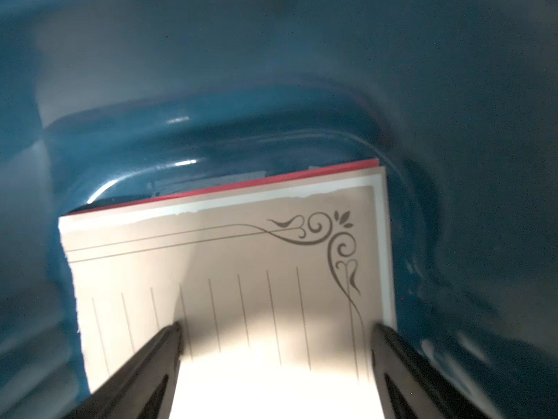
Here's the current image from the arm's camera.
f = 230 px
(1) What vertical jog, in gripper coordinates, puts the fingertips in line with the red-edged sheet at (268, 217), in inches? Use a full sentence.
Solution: The up/down offset of the red-edged sheet at (268, 217) from the tool axis, in gripper coordinates, is 1.7 in up.
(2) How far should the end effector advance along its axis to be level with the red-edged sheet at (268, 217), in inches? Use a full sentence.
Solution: The remaining forward travel before the fingers are even with the red-edged sheet at (268, 217) is 0.7 in.
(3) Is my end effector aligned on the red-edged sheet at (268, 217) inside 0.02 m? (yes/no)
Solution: No.
